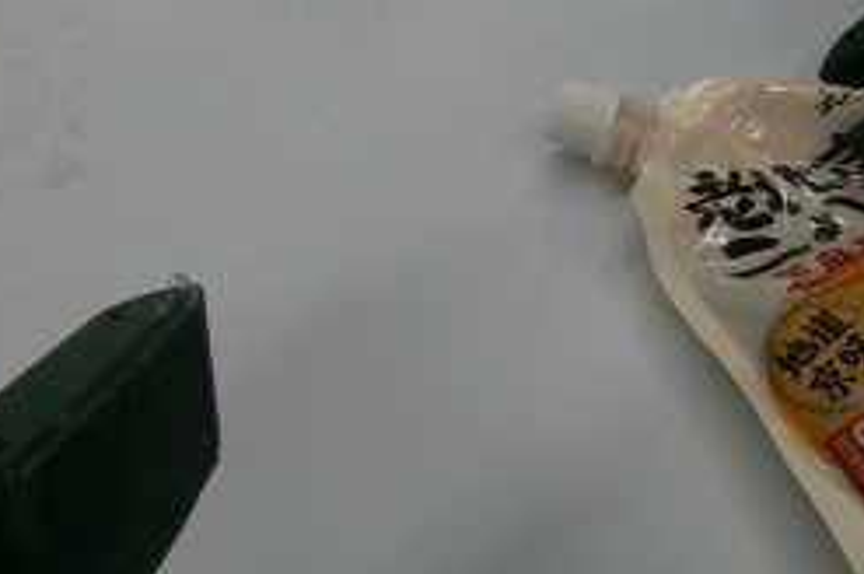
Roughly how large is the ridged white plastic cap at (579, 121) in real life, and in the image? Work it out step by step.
Real span ≈ 1.8 cm
Edge pixels: (550, 114), (615, 130)
Span in the image = √((615 - 550)² + (130 - 114)²) = 67 px
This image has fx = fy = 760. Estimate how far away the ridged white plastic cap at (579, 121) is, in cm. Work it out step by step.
Depth = focal length × real span / span in the image = 760 × 1.8 / 67 = 20.4 cm
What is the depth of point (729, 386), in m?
0.17
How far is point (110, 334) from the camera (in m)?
0.08
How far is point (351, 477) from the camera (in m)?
0.17
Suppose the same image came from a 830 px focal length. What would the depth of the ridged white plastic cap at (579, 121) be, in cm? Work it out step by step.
Depth = focal length × real span / span in the image = 830 × 1.8 / 67 = 22.3 cm
